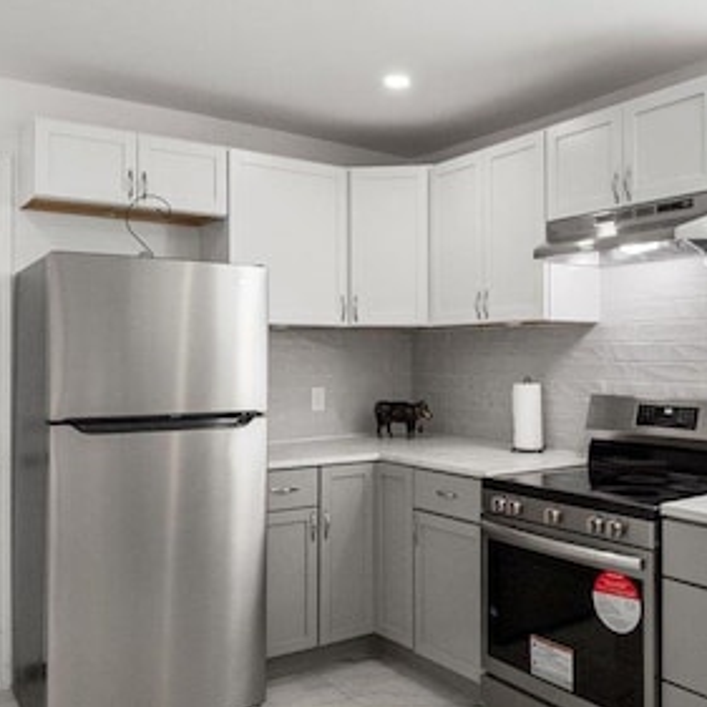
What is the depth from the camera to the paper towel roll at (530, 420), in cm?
368.0
